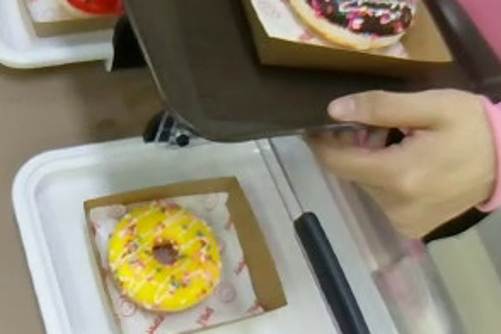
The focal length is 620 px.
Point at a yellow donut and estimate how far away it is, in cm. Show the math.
Pixel: (164, 251)
Edges: (109, 257), (220, 257)
Span in pixels = 220 - 109 = 111 px
True span ~ 9.2 cm
Depth = focal length * true span / span in pixels = 620 * 9.2 / 111 = 51.4 cm
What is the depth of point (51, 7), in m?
0.622
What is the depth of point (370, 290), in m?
0.549
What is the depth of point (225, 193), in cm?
55.6
